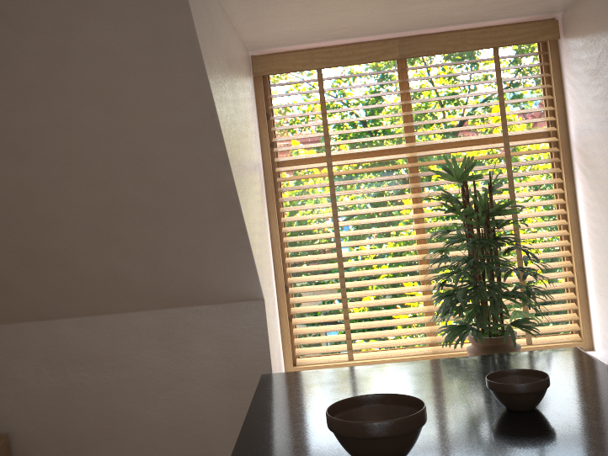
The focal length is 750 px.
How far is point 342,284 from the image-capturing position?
357 cm

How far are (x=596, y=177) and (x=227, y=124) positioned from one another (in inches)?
68.3

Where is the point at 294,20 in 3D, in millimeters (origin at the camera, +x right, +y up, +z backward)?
(-39, 842, -2987)

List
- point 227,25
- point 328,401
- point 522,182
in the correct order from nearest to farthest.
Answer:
point 328,401 < point 227,25 < point 522,182

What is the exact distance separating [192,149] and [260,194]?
104 cm

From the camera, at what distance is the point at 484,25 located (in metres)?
3.53

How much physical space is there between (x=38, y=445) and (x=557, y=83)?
283 cm

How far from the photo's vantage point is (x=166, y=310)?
3.06 metres

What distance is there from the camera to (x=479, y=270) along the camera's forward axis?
325 centimetres

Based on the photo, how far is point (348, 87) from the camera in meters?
3.55

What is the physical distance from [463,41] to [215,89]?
1691 millimetres

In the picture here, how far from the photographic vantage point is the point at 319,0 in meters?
2.72

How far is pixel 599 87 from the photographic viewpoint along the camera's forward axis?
10.2 ft

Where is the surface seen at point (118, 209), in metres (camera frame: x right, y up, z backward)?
(-0.64, 0.06, -2.53)

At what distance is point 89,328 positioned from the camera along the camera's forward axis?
10.1 feet

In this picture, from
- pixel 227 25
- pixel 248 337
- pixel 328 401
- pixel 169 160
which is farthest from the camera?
pixel 248 337

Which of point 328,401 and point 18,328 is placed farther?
point 18,328

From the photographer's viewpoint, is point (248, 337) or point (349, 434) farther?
point (248, 337)

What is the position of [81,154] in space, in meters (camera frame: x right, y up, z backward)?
(-0.70, 0.23, -2.30)

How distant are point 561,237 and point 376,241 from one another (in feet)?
2.92

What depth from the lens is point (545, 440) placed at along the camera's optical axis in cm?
160

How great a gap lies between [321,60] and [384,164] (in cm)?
60

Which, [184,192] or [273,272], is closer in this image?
[184,192]
